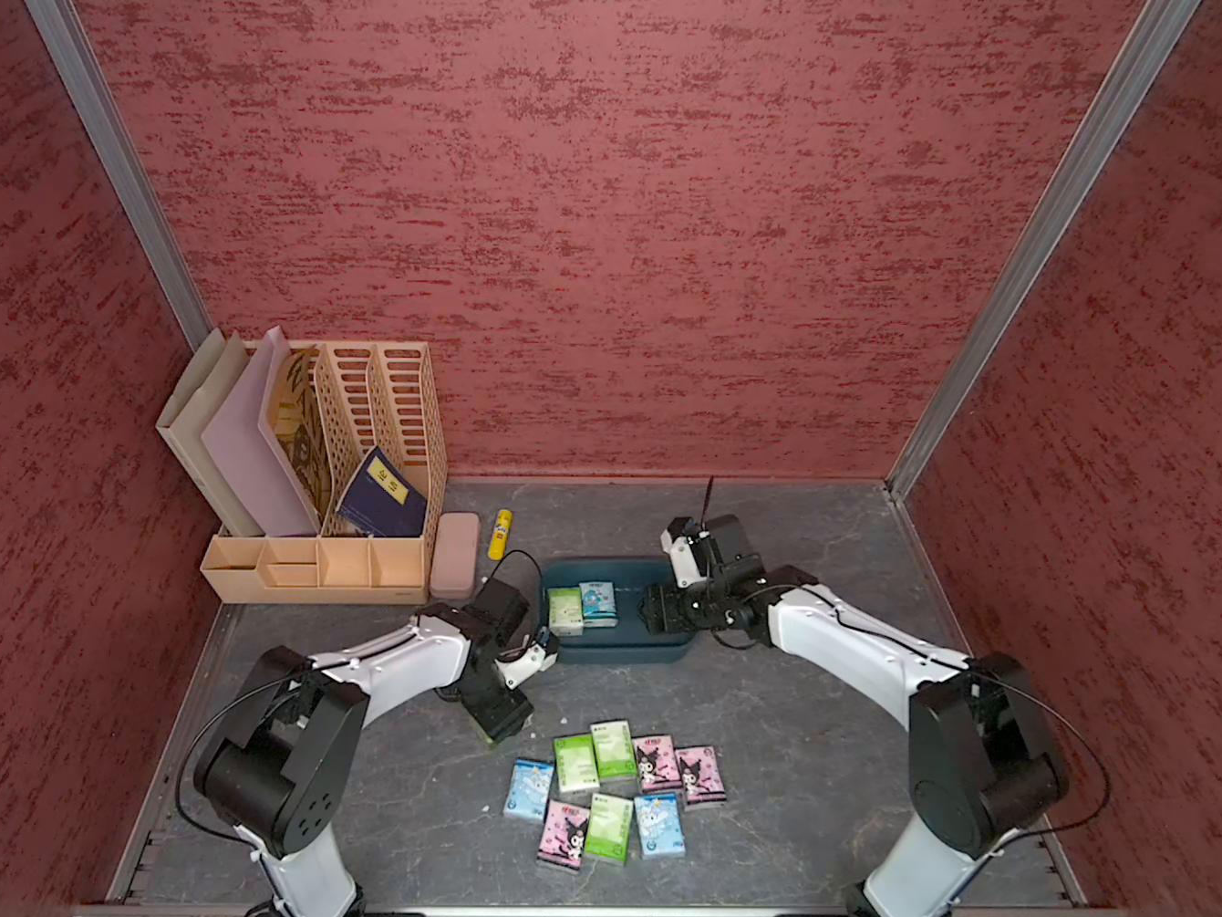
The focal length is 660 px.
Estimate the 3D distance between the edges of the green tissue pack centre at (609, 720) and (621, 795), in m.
0.097
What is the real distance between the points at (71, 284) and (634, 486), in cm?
87.1
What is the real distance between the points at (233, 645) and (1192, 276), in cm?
130.2
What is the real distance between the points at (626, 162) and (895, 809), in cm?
90.1
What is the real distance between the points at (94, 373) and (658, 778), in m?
0.863
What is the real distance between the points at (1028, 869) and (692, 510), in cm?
69.1
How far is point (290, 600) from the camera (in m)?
1.062
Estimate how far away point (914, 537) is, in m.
1.228
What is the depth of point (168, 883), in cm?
80.4
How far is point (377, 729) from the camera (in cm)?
92.9
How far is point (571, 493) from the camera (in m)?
1.224
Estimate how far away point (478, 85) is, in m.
0.768
